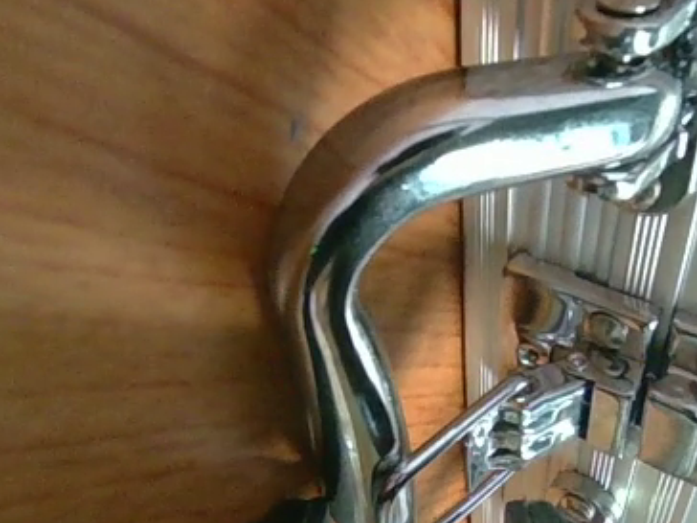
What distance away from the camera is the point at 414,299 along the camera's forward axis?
0.337 feet

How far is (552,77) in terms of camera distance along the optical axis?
6.2cm

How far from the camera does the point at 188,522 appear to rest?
7.6 cm

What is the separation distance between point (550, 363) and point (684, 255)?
0.081 feet

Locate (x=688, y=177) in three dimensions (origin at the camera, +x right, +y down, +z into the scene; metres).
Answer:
(0.035, -0.009, 0.074)

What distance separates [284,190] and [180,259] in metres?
0.013

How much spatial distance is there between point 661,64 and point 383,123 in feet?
0.084

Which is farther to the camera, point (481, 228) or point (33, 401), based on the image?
point (481, 228)

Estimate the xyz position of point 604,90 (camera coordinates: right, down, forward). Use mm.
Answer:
(22, -14, 62)

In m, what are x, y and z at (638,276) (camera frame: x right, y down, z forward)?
(0.036, 0.002, 0.090)

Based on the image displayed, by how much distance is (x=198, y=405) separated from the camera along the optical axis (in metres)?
0.072

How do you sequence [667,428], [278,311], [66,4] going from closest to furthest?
[66,4], [278,311], [667,428]

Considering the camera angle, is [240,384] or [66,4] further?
[240,384]

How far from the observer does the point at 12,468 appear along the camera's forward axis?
0.057 meters

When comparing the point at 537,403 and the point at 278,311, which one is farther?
the point at 537,403

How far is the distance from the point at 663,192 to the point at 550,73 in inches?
0.94

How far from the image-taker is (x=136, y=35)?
5.3 cm

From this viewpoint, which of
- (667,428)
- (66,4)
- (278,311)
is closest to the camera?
(66,4)

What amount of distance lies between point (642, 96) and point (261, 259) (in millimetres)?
38

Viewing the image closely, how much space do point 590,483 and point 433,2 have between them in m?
0.081

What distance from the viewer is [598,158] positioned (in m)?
0.064

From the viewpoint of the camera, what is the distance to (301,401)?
0.258ft

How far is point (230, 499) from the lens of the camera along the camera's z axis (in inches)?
3.20
